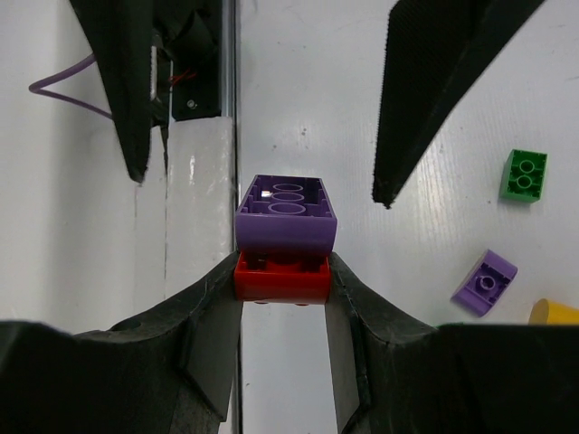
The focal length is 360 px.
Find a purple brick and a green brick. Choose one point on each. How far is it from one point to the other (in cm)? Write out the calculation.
Purple brick: at (493, 273), depth ≈ 34.4 cm
Green brick: at (523, 175), depth ≈ 35.1 cm
Offset in the image plane ≈ 10.2 cm
Depth offset = 35.1 − 34.4 = 0.7 cm
Total distance = √(offset in the image plane² + depth offset²) = √(10.2² + 0.7²) = 10.2 cm
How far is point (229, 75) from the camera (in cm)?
47.2
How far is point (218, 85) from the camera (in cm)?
46.6
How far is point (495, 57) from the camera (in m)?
0.10
